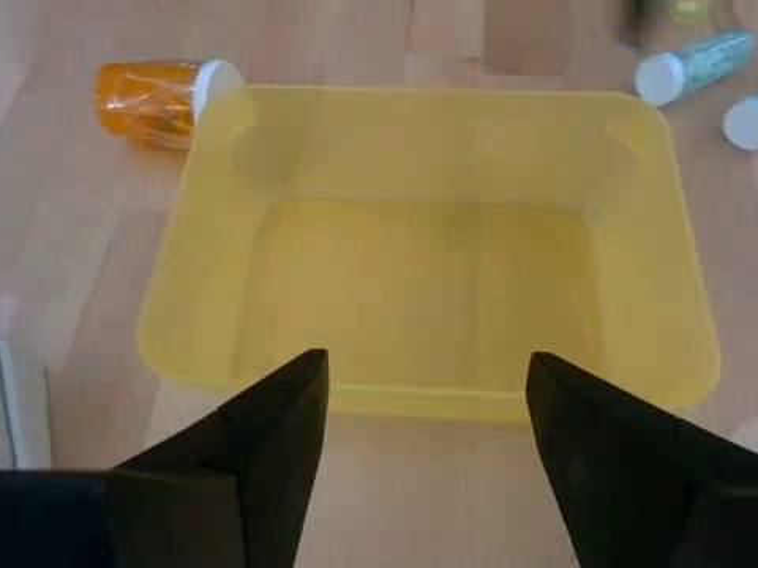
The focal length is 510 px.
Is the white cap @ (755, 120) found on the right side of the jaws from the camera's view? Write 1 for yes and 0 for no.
1
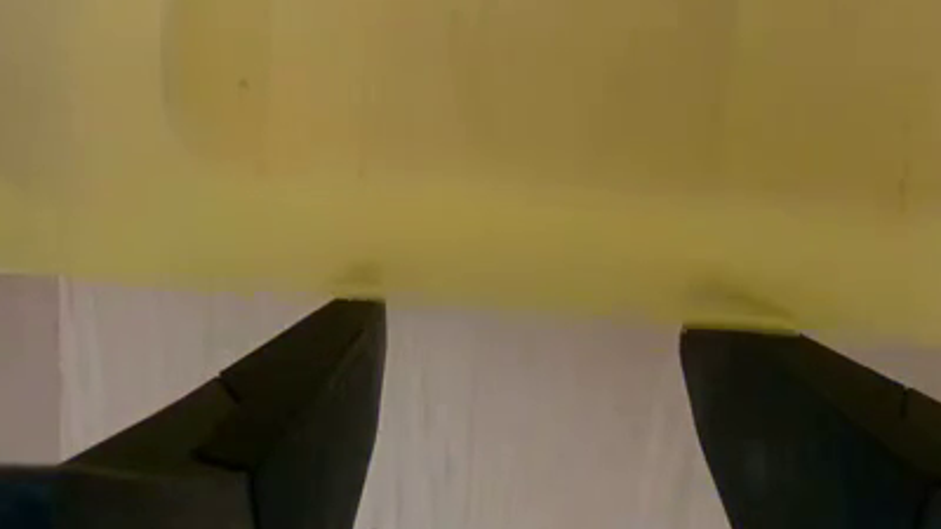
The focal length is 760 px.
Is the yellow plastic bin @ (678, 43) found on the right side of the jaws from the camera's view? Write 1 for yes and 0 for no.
1
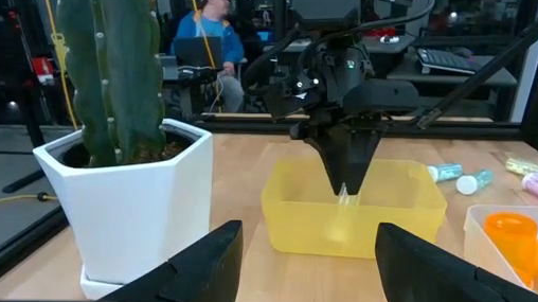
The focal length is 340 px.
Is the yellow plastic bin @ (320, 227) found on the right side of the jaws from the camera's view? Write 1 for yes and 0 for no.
1
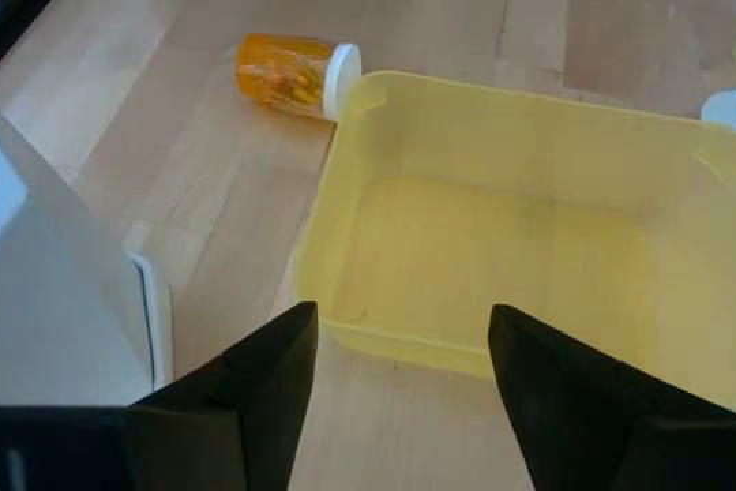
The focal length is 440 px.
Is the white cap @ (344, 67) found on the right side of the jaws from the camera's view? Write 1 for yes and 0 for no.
0
